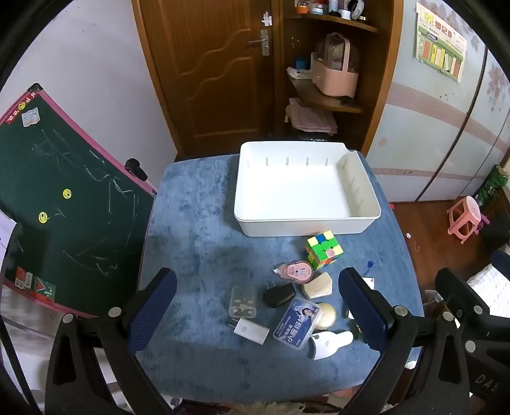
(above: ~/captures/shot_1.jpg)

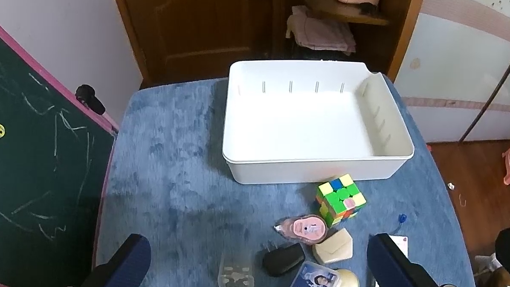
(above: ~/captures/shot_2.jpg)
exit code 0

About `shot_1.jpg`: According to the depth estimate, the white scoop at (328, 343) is 282 mm from the camera.
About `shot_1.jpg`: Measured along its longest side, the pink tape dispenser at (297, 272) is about 72 mm.
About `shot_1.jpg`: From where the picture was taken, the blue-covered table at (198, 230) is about 452 mm away.
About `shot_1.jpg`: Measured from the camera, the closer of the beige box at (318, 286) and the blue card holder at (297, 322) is the blue card holder.
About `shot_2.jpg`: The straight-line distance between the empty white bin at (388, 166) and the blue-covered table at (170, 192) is 370 mm.
